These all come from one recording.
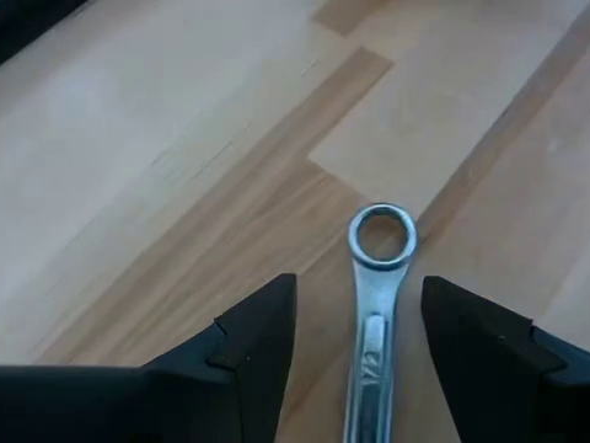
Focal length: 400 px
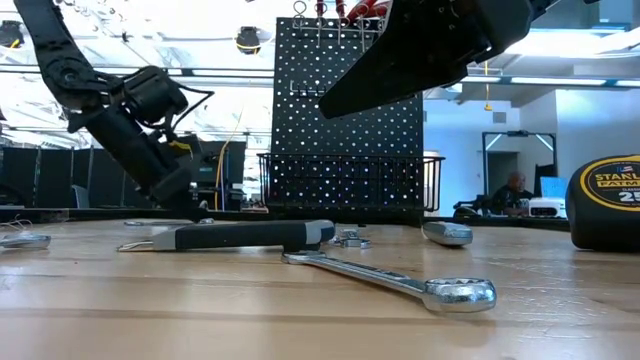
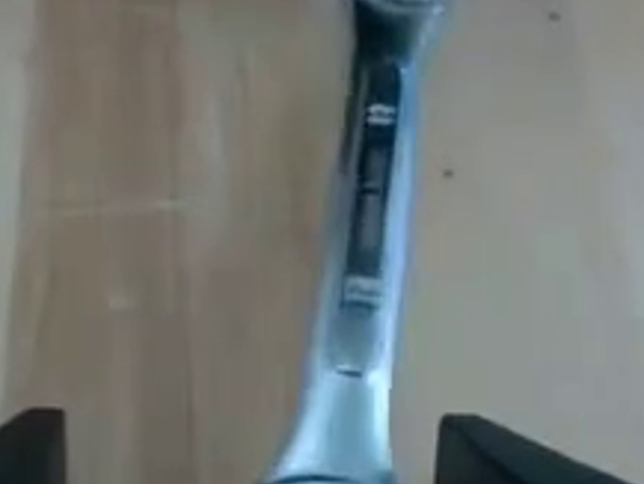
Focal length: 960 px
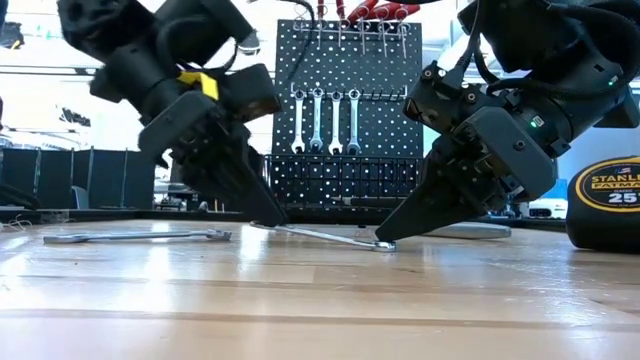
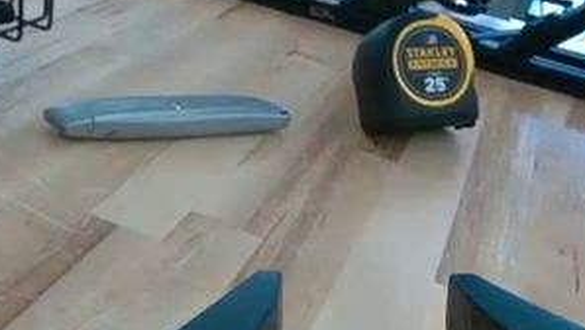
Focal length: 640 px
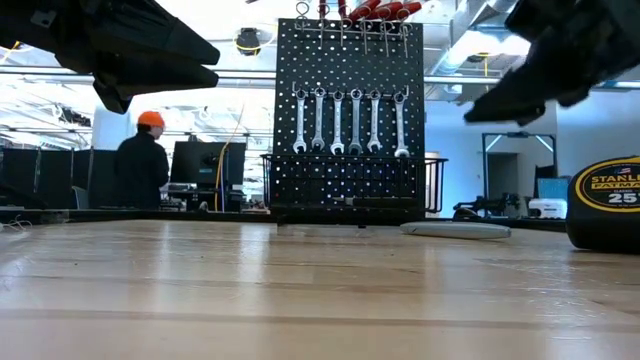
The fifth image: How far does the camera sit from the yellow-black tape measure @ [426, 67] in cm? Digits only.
43.3
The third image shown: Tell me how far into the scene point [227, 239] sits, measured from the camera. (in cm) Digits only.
14.2
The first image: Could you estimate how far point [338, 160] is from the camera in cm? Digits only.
13.3
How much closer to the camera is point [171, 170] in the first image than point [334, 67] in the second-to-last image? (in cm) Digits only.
41.3
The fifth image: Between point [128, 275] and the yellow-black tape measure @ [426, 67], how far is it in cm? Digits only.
24.4
